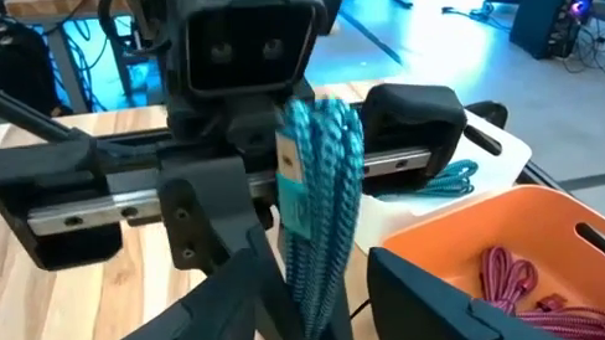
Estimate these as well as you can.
Operator: Does the end effector have to travel left to line up with the orange bin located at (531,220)? Return JSON.
Robot: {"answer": false}
Operator: Tool tip moves 20 in along its heading. Still short of the orange bin afterwards? Return JSON.
Robot: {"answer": false}
